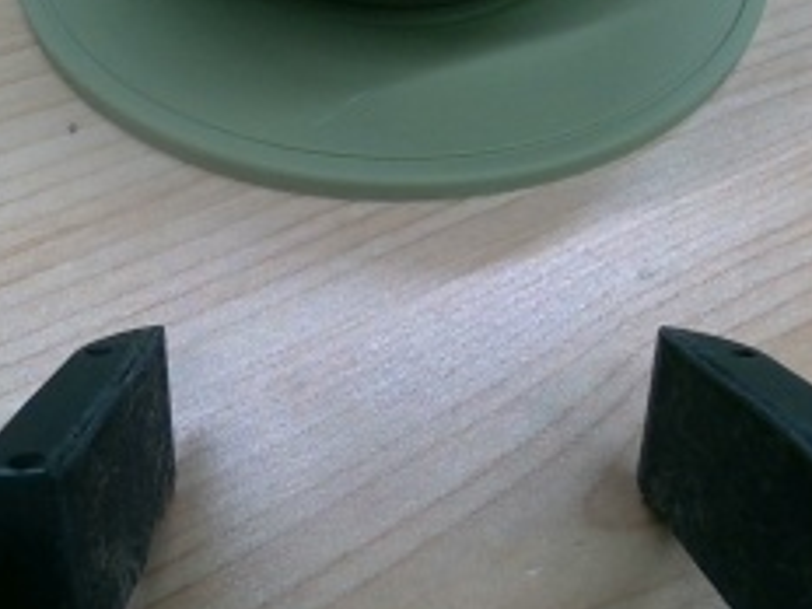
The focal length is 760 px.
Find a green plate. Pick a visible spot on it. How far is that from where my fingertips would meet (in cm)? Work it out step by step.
Where the fingertips would meet: at (397, 390), depth ≈ 11.4 cm
Green plate: at (320, 96), depth ≈ 13.7 cm
Ahead = object depth − fingertip depth = 13.7 − 11.4 = 2.3 cm
Right of the fingertips ≈ -1.2 cm
Down from the fingertips ≈ -5.1 cm
Straight-line distance = √(ahead² + right² + down²) = √(2.3² + (-1.2)² + (-5.1)²) = 5.7 cm
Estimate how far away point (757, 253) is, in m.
0.124
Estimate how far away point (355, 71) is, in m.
0.140
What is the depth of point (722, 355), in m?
0.082
